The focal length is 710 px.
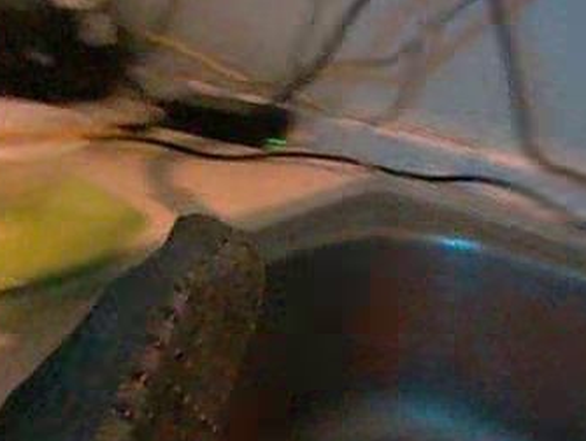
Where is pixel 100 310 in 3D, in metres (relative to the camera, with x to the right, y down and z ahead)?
(-0.020, 0.009, 0.078)

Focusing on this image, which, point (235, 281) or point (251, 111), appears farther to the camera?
point (251, 111)

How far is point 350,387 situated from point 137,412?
1.618ft

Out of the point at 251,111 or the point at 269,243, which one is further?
the point at 251,111

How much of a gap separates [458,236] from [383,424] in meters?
0.16

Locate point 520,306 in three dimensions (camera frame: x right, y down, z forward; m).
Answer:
(0.162, 0.061, 0.489)

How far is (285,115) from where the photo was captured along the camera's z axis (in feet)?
2.33

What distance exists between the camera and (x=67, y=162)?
1.555ft

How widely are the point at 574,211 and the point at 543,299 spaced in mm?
94

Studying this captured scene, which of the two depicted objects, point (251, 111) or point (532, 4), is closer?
point (532, 4)

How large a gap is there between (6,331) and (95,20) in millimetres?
540

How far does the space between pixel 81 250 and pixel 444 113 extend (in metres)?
0.32

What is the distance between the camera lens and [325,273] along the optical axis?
20.19 inches

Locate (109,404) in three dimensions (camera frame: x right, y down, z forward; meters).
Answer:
(-0.016, 0.016, 0.065)

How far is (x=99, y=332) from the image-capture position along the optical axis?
74 mm

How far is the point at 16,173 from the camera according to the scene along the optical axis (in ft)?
1.45

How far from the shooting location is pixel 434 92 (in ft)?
1.98

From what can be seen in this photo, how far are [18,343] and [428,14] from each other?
1.282ft

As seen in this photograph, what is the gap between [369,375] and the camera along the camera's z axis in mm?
543

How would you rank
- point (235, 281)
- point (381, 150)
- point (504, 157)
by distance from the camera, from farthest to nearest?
1. point (381, 150)
2. point (504, 157)
3. point (235, 281)

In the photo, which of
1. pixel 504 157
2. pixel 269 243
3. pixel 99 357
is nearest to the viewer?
pixel 99 357

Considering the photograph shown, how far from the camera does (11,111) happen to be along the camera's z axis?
0.54 meters

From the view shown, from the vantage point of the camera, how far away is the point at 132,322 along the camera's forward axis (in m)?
0.07
